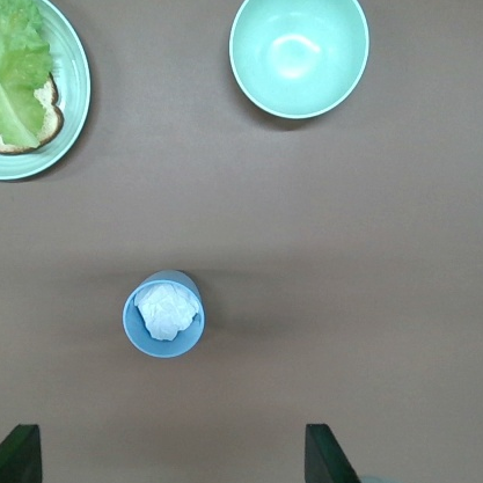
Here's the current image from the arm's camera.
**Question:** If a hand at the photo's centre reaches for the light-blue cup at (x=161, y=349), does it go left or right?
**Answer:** Left.

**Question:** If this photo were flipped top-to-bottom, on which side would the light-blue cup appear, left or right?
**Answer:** Left.

